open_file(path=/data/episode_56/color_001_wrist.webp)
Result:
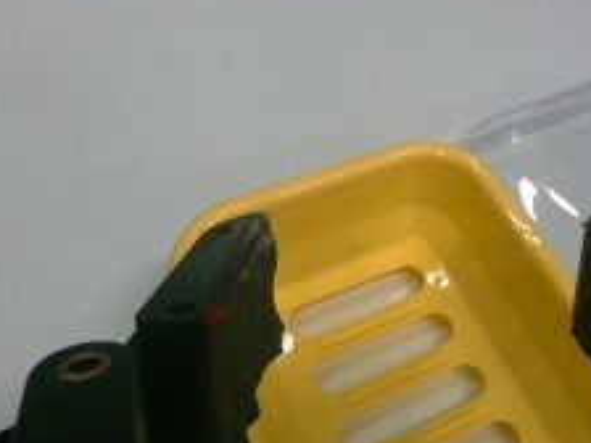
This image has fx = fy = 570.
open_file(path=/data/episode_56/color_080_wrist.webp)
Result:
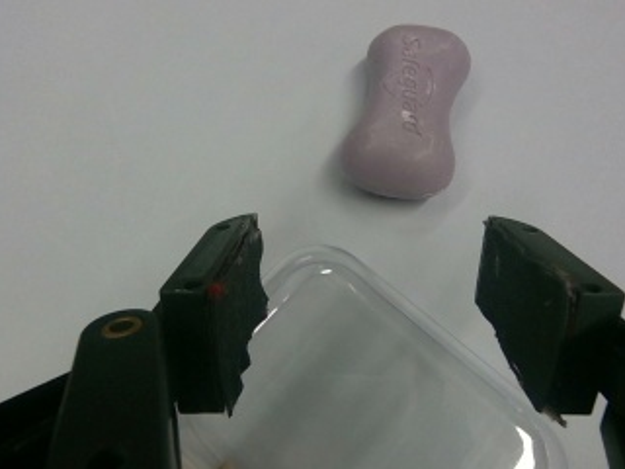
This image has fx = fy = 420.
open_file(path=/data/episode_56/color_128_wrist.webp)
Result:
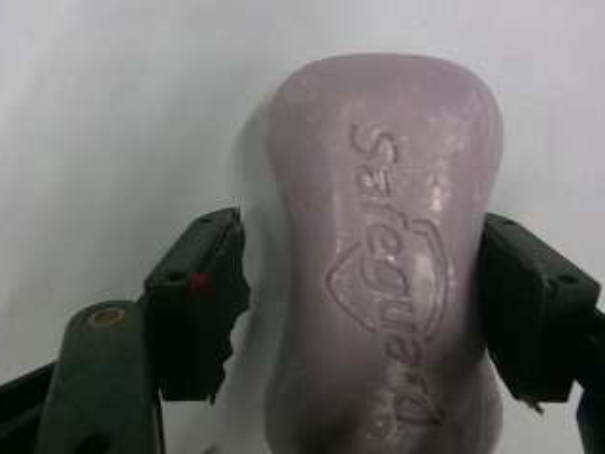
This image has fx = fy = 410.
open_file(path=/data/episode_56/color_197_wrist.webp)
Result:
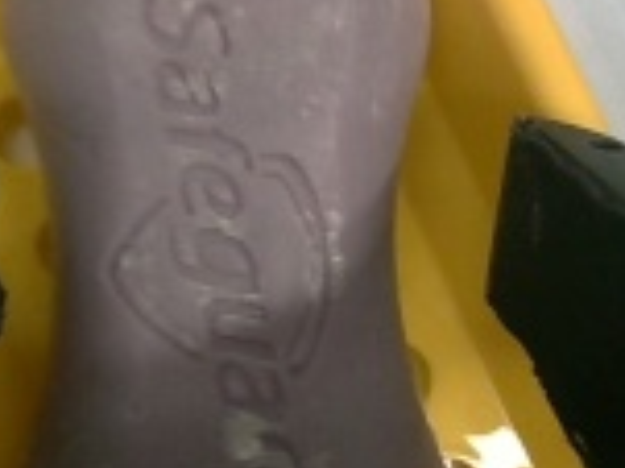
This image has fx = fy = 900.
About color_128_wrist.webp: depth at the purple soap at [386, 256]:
2.6 inches.
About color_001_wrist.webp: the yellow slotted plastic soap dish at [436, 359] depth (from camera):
6.1 inches.
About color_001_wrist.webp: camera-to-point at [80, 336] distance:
6.7 inches.
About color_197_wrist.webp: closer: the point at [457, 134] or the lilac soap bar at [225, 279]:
The lilac soap bar at [225, 279].
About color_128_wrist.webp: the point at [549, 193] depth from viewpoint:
4.2 inches.
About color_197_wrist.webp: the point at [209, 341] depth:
3.3 inches.
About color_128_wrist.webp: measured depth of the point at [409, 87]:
2.7 inches.
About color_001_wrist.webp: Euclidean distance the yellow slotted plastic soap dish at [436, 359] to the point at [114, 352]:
4.1 inches.
